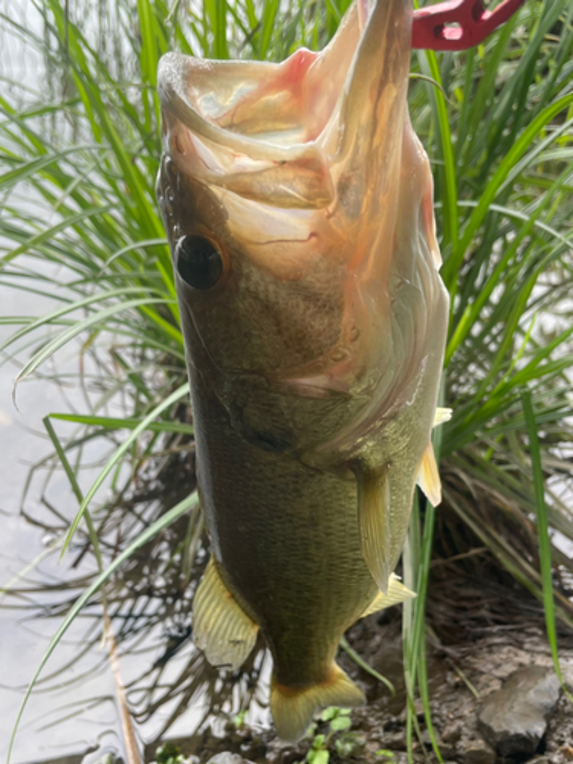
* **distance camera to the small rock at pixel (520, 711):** 1.089 m
